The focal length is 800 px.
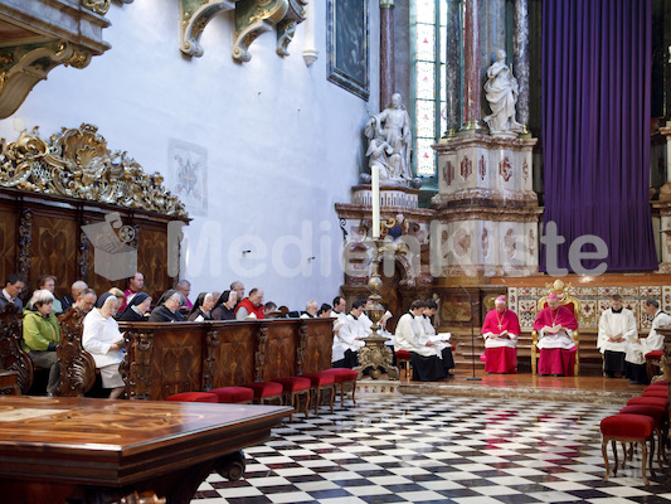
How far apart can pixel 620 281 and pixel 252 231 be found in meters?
6.92

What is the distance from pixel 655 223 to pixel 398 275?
5418mm

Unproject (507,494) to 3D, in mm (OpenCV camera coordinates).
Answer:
(1224, 1719, 5628)

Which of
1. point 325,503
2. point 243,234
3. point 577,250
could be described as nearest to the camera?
point 325,503

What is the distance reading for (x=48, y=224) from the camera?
9199 millimetres

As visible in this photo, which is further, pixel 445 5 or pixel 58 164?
pixel 445 5

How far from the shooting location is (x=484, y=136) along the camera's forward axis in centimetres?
1698

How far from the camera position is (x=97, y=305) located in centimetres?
851

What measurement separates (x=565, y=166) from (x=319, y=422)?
33.9ft

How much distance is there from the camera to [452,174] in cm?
1752

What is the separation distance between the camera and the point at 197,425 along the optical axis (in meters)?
2.91

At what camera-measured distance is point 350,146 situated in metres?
17.0

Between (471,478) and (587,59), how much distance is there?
1314 centimetres

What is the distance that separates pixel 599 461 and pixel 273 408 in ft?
14.8

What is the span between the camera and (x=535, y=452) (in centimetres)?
722

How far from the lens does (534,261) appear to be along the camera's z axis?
17.2 meters

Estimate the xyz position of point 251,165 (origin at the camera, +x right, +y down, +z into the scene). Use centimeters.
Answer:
(-145, -148, 1366)

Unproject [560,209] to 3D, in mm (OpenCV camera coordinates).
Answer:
(4854, -909, 17076)

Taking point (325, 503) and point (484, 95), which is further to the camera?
point (484, 95)

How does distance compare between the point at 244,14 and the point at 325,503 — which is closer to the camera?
the point at 325,503

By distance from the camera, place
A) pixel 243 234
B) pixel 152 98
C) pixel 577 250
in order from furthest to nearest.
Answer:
pixel 577 250
pixel 243 234
pixel 152 98

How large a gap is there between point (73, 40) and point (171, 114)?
394 centimetres

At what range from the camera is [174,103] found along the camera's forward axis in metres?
11.8
